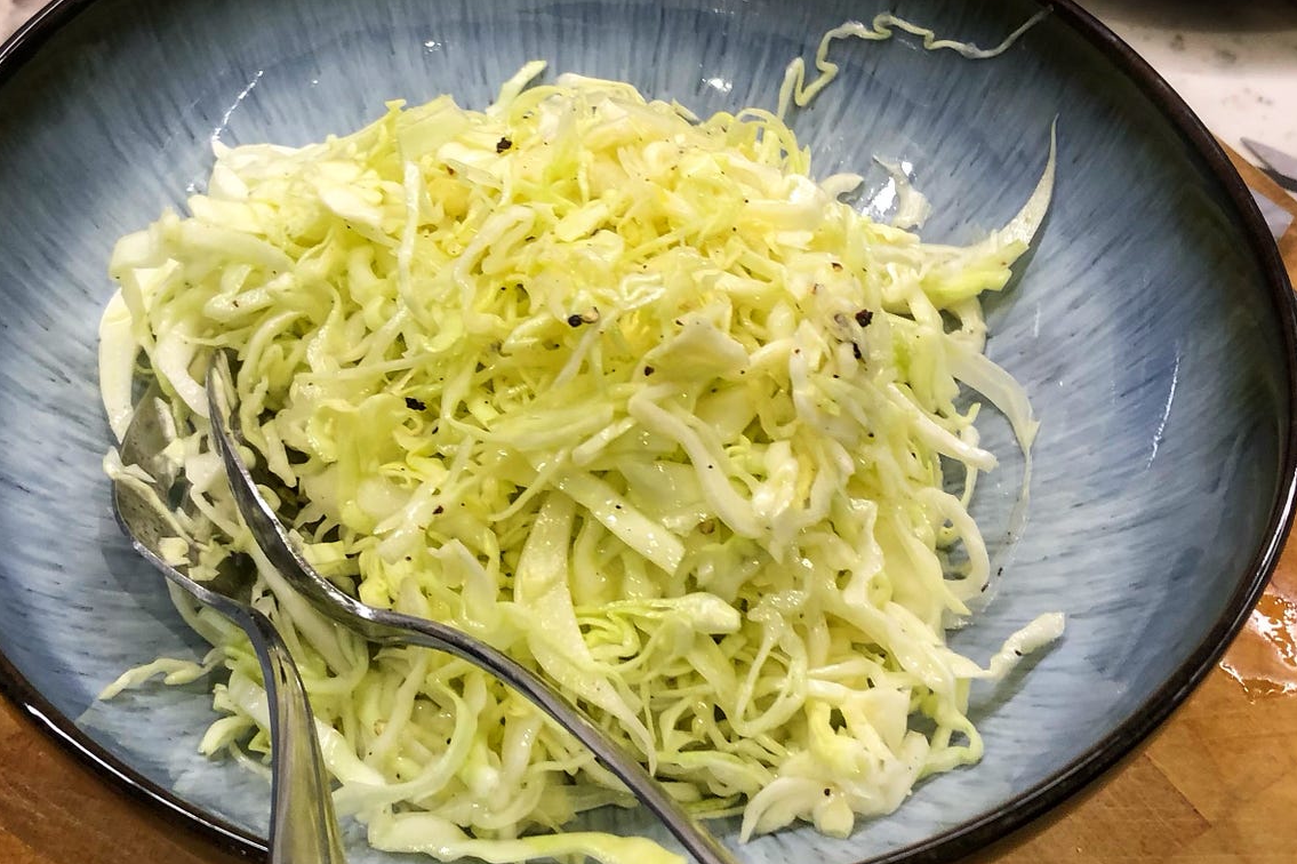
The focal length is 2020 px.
the shredded cabbage breadth: 0.181 m.
range the serving spoon near (694, 840) to the shredded cabbage near (589, 455): 0.079 m.
